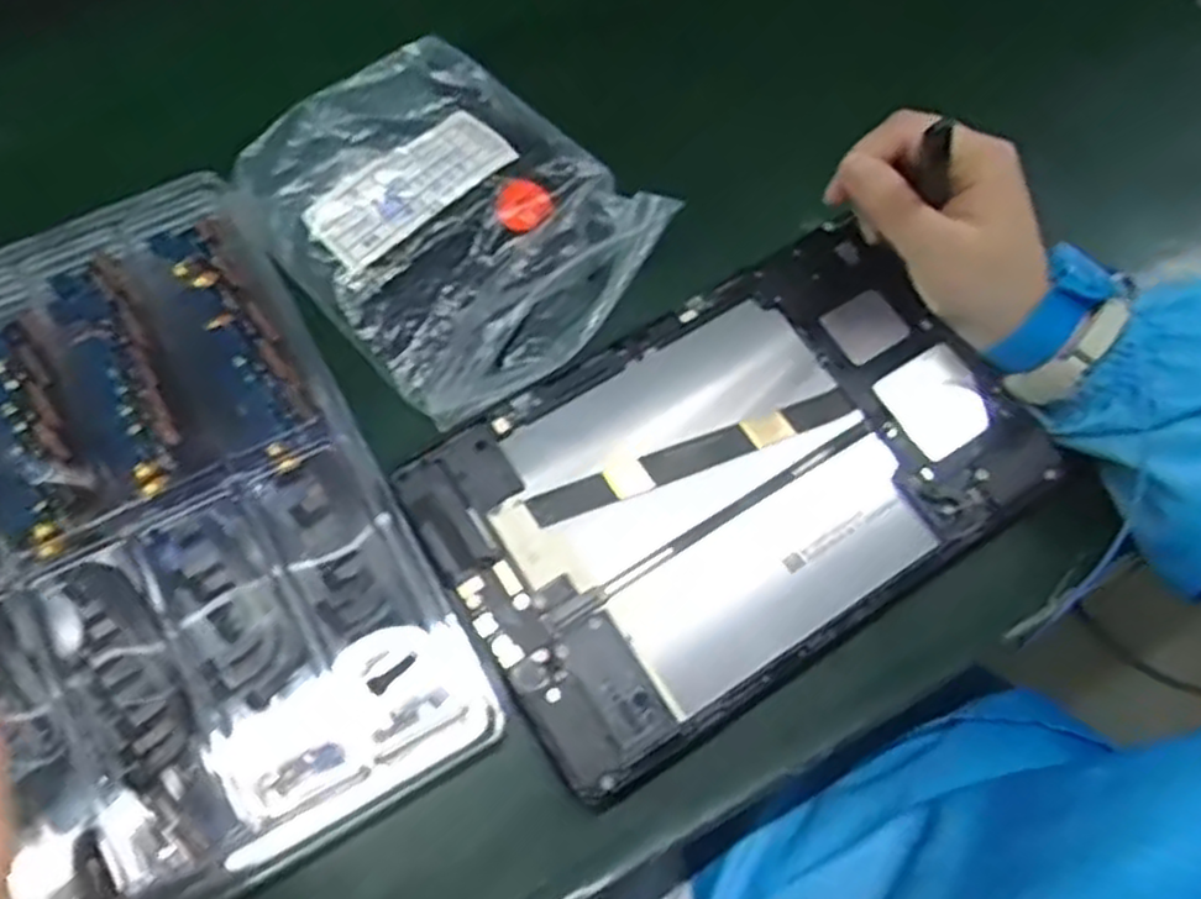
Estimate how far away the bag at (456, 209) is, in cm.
41.6
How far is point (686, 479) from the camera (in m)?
0.359
